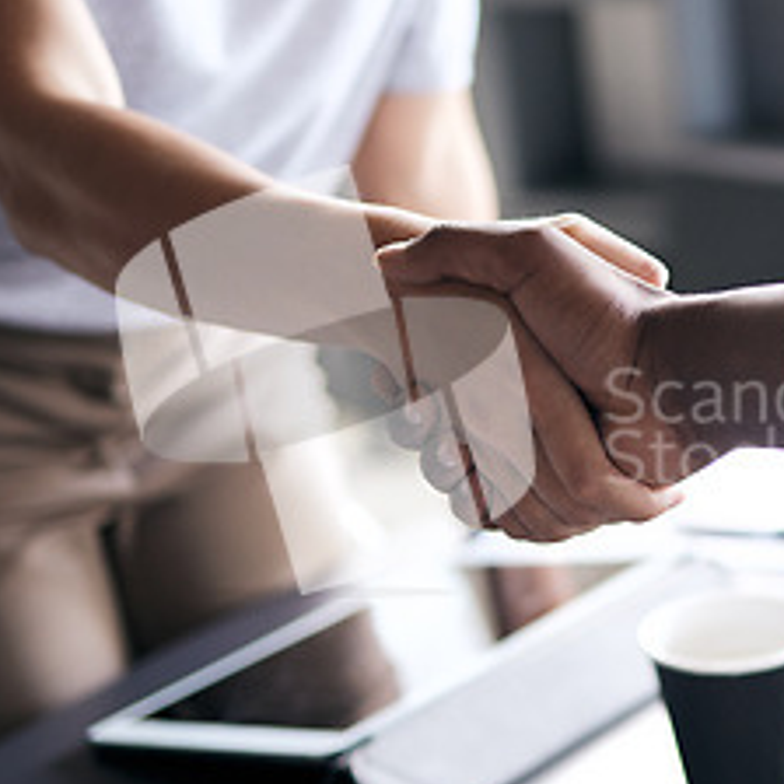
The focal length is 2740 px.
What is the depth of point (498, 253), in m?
1.238
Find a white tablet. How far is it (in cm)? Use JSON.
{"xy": [369, 659], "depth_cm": 124.5}
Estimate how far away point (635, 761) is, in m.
1.151
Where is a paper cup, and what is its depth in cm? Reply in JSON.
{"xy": [736, 701], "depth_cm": 105.6}
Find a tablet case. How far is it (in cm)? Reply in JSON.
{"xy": [505, 719], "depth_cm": 116.5}
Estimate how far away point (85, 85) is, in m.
1.269
